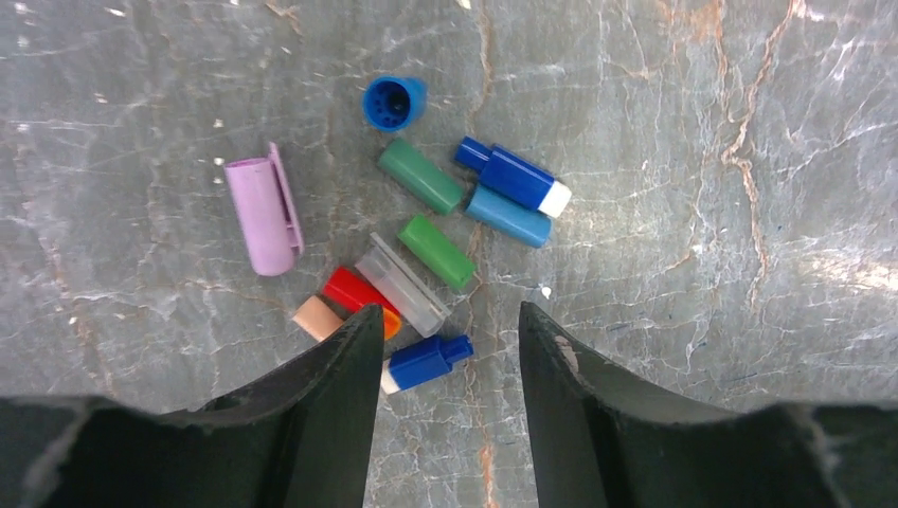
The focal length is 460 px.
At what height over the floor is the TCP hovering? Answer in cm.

To bring its tips level with the floor, the hand must descend 3.1 cm.

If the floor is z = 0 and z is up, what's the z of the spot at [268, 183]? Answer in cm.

The spot at [268, 183] is 1.8 cm above the floor.

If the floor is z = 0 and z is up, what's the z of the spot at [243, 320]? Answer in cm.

Measured up from the floor, the spot at [243, 320] is at 0.0 cm.

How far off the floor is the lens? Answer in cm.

The camera is 16.5 cm above the floor.

